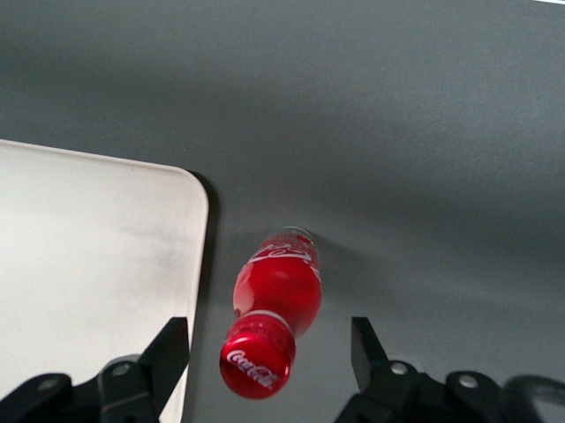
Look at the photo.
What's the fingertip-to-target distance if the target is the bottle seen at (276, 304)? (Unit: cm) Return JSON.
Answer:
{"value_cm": 1.8}
